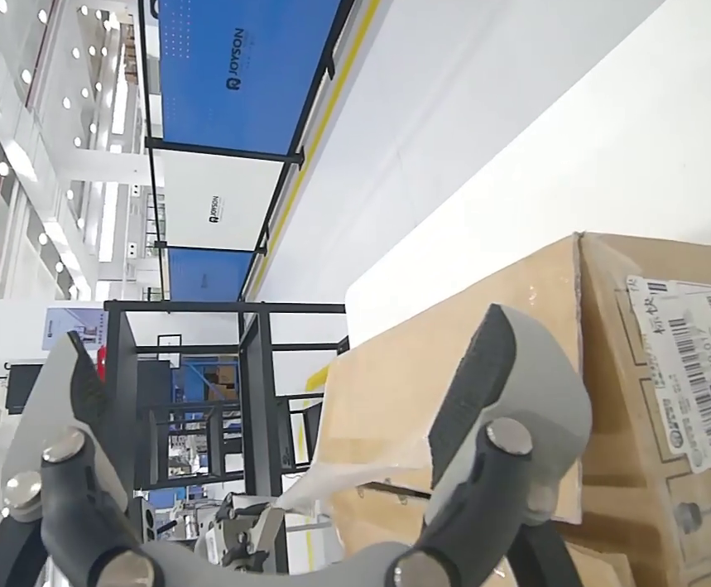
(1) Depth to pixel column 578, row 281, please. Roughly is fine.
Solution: Around 18 centimetres
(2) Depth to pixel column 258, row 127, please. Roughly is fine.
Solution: Around 233 centimetres
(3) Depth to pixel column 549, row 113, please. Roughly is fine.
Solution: Around 38 centimetres
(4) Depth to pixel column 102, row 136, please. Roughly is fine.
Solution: Around 472 centimetres
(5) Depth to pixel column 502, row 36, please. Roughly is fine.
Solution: Around 124 centimetres
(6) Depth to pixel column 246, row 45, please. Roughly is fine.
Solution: Around 188 centimetres
